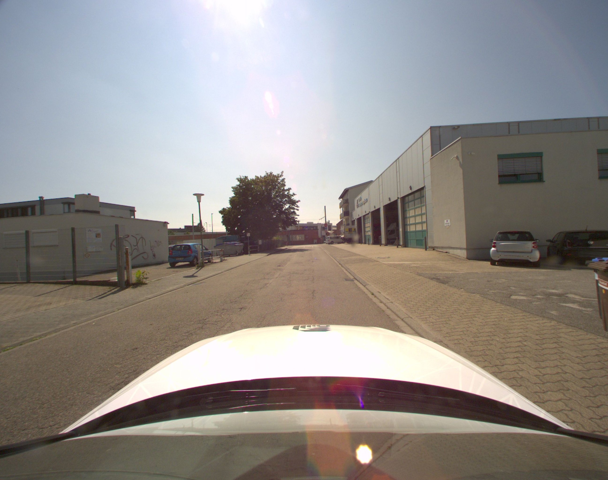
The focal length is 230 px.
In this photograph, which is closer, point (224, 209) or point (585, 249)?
point (585, 249)

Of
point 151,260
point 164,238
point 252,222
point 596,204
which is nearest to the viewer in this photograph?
point 596,204

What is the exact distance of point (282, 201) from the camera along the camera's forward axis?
37.1 m

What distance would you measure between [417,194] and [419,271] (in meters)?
12.2

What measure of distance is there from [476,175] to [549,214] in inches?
180

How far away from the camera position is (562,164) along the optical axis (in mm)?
12571

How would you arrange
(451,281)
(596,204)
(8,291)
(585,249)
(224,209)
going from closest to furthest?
(451,281) → (8,291) → (585,249) → (596,204) → (224,209)

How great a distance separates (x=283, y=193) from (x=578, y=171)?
34144mm

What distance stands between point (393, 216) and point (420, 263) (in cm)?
3508

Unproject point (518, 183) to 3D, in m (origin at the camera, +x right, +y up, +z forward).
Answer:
(11.67, 3.02, 12.61)

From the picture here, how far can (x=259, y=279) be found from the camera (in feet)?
30.0

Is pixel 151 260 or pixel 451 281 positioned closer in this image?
pixel 451 281

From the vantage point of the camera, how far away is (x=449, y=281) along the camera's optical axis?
6.50m

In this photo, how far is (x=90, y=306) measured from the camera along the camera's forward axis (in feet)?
19.9

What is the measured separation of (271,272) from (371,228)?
80.9 ft

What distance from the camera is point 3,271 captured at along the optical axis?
13940mm

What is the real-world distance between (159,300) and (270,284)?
3227mm

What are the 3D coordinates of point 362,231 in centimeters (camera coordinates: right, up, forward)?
(928, 124, 3862)

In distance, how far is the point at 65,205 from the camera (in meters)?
41.7

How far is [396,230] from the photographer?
34.6 m

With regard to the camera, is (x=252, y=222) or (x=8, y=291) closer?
(x=8, y=291)

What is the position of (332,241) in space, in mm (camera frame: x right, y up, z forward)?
(5675, -550, 53833)

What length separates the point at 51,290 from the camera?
804 cm
